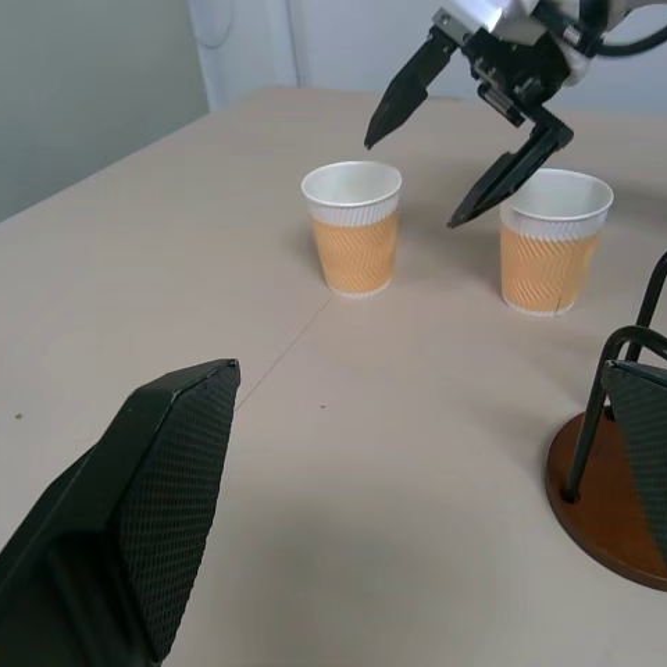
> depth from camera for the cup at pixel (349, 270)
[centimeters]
40.5 centimeters
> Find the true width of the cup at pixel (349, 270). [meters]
0.060 meters
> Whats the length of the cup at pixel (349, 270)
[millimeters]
98 millimeters
